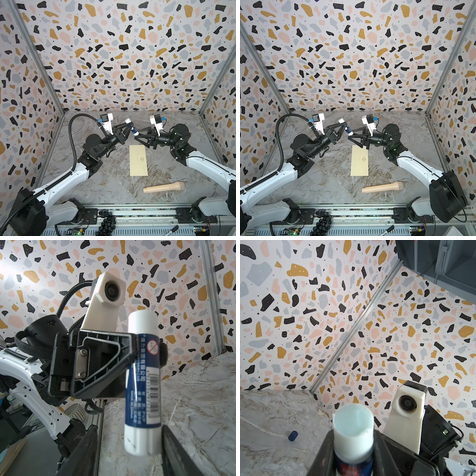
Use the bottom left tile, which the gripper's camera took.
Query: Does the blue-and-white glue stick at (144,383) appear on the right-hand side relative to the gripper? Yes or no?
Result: Yes
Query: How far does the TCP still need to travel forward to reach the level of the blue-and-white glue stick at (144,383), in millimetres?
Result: Around 7 mm
